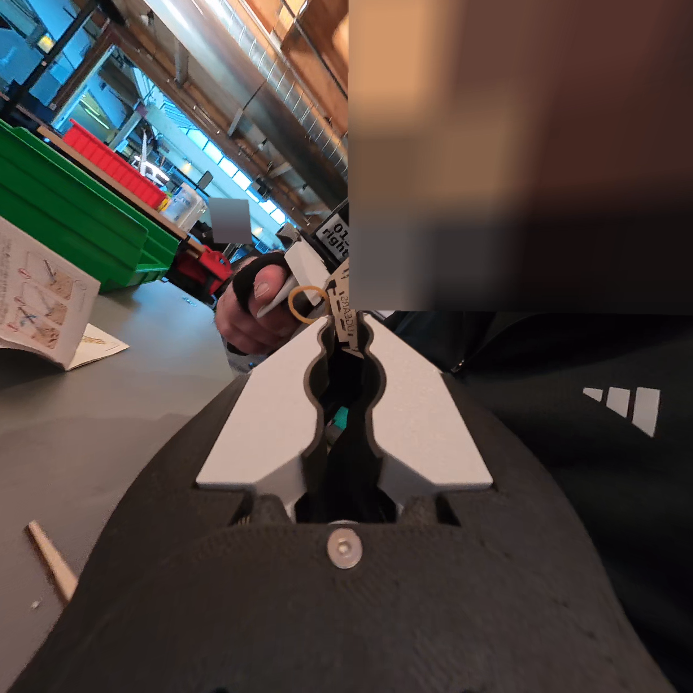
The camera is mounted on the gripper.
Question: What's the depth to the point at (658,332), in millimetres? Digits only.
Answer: 184

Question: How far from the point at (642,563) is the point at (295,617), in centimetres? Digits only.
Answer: 19.9

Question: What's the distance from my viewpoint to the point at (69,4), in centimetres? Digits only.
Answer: 443.5

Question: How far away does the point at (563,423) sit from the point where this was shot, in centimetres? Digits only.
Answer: 18.8

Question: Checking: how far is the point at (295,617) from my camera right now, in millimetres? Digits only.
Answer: 42

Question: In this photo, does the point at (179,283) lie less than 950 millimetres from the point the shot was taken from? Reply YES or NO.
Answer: NO

